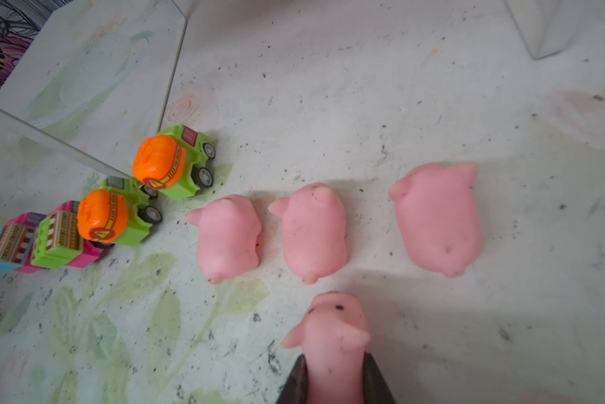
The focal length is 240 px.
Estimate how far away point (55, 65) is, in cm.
37.8
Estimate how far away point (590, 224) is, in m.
0.095
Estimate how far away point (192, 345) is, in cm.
13.7
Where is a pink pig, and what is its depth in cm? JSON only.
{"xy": [438, 218], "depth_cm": 9.1}
